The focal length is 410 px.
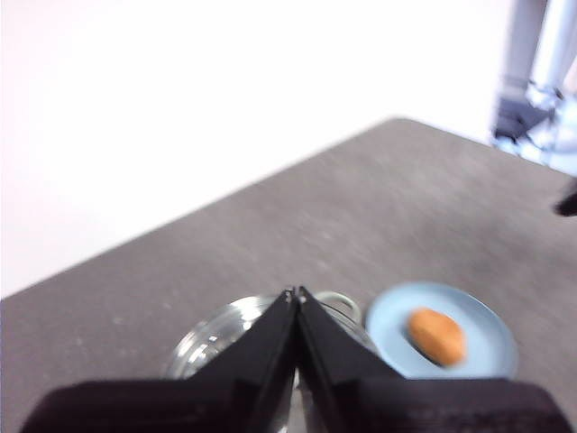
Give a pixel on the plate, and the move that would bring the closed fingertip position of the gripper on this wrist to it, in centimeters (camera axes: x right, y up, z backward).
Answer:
(478, 316), offset (27.5, -12.2, -48.5)

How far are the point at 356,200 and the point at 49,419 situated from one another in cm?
85.4

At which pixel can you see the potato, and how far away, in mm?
[437, 336], 555 mm

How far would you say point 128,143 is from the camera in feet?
2.53

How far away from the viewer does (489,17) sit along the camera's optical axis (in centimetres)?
130.3

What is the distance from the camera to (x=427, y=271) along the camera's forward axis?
2.330 ft

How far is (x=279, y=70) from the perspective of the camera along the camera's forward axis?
90.2cm

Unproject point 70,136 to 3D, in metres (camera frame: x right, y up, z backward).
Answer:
(-0.386, 0.138, -0.709)

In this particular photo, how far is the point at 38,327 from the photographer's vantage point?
2.228 feet

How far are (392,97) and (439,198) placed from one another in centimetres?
44.8

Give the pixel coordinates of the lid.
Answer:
[221,338]

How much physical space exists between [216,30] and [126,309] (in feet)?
1.76

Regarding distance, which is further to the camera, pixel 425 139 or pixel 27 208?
pixel 425 139

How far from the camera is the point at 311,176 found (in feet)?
3.21

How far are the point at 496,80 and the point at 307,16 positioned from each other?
95.0 centimetres

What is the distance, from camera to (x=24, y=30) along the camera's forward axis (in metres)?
0.61

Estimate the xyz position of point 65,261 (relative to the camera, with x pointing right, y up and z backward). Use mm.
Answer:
(-446, -86, -798)

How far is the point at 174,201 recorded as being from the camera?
891 millimetres

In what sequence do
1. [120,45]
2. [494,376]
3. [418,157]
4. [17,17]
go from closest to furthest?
[494,376] < [17,17] < [120,45] < [418,157]

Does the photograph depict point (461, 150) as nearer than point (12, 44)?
No
